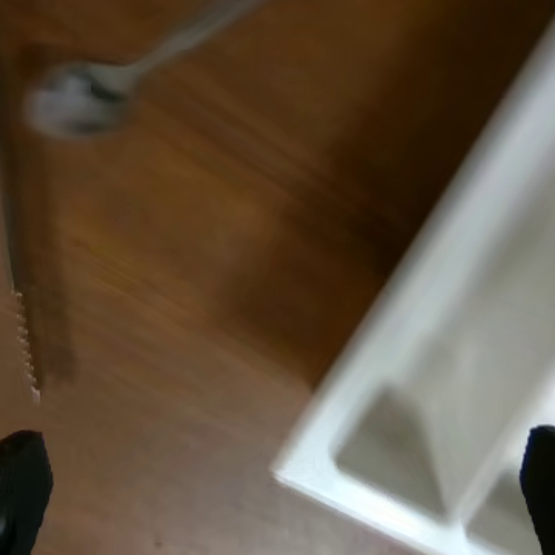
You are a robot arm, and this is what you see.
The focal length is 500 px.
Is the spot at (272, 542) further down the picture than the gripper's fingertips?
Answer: yes
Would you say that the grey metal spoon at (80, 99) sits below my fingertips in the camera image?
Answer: no
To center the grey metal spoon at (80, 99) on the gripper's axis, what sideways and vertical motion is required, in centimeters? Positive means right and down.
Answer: [-8, -5]
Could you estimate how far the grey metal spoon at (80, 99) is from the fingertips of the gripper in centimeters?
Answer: 16
